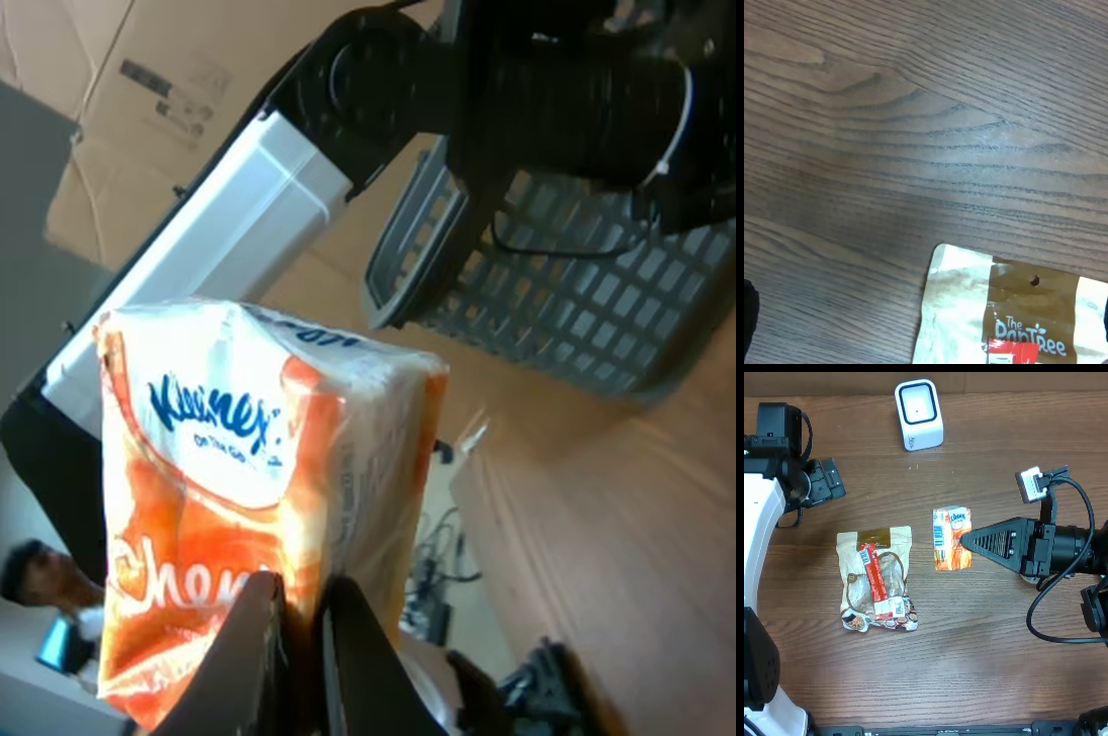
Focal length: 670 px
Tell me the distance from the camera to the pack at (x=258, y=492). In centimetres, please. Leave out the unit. 9.2
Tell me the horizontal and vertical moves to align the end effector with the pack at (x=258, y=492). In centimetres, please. 0.7 to the left and 1.7 up
